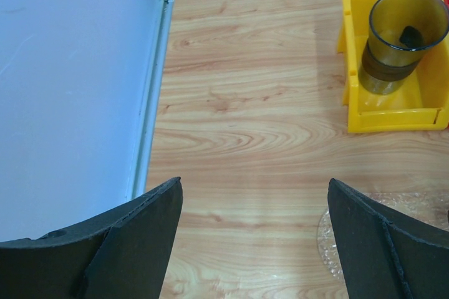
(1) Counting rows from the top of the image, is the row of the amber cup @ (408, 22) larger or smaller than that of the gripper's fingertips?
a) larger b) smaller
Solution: b)
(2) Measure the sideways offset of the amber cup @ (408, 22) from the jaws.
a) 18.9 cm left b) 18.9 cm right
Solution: b)
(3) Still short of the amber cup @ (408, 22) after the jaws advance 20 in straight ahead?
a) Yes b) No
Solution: b)
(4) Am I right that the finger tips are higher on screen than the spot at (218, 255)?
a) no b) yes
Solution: b)
